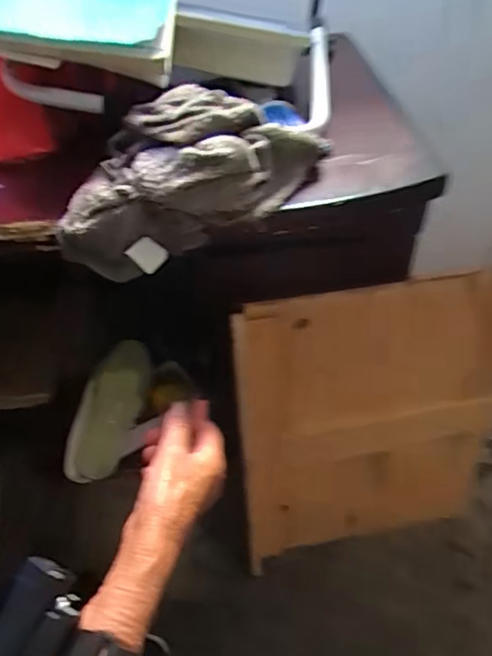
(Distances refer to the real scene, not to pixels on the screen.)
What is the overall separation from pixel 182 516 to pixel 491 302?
0.424 meters

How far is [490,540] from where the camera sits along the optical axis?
82.2cm

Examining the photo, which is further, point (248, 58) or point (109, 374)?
point (109, 374)

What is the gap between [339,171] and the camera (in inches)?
19.66

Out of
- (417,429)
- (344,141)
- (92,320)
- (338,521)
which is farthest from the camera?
(92,320)

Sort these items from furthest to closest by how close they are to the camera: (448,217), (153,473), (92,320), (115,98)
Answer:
(448,217)
(92,320)
(115,98)
(153,473)

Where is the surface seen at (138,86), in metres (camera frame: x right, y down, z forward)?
(-0.100, -0.224, 0.468)

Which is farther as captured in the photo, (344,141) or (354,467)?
(354,467)

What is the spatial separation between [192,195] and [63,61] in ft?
0.588

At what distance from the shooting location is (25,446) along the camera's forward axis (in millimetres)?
900

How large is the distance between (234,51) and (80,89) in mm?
165

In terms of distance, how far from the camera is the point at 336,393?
0.651 metres

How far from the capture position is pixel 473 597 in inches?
30.07

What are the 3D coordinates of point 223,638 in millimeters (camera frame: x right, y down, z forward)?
(-34, 460, 747)

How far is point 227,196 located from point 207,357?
0.531 m

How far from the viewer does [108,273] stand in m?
0.441

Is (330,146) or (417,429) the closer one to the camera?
(330,146)

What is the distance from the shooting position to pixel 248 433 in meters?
0.651

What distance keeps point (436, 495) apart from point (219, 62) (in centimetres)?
69.3

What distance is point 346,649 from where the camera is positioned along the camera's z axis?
724mm

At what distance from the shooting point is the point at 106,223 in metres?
0.429

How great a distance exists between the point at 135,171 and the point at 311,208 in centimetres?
15.9

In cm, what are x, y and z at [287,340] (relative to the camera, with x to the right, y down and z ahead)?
(4.8, 1.5, 59.0)
